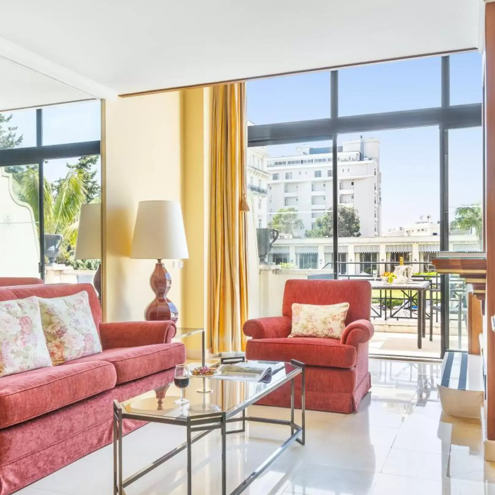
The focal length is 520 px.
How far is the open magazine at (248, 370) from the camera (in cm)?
288.3
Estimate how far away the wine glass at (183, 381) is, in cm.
244.5
